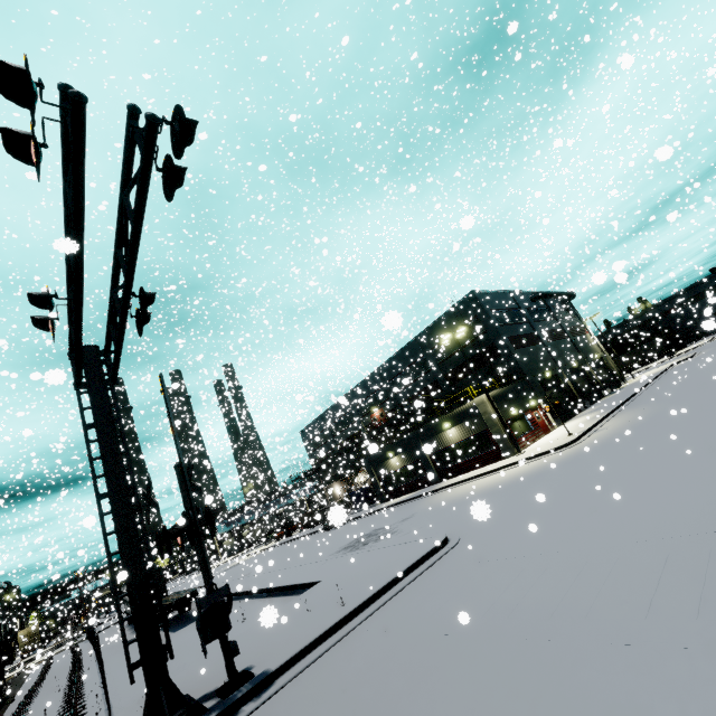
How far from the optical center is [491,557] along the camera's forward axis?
9.38m

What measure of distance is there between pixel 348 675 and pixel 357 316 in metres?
8.42

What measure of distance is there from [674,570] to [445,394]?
34505 millimetres

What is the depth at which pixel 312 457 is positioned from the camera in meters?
61.9

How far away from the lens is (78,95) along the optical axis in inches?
162

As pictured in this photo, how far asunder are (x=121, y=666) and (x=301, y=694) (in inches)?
648

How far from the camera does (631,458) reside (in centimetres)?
1256

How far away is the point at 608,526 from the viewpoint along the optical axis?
8.05m

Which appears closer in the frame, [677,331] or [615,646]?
[615,646]

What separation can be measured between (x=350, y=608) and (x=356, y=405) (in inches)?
1654

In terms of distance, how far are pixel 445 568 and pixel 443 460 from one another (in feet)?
72.2

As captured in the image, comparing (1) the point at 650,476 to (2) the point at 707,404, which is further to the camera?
(2) the point at 707,404

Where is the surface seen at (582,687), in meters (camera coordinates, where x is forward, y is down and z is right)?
(4.14, 3.81, 2.59)

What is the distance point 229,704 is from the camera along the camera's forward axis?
7.29 m

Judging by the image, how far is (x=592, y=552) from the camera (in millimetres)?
7207

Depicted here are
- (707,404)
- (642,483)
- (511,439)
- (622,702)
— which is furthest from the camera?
(511,439)

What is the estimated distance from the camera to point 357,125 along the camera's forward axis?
9.78 meters

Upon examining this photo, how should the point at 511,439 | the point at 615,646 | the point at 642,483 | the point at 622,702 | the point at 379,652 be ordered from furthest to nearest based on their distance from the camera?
the point at 511,439
the point at 642,483
the point at 379,652
the point at 615,646
the point at 622,702

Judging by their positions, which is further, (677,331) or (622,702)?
(677,331)

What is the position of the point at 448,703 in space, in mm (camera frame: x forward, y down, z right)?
(4883, 4707, 1228)

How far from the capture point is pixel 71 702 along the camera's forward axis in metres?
13.8

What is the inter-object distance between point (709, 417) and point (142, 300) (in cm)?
1865

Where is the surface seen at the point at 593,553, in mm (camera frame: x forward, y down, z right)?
(7137, 3892, 4695)
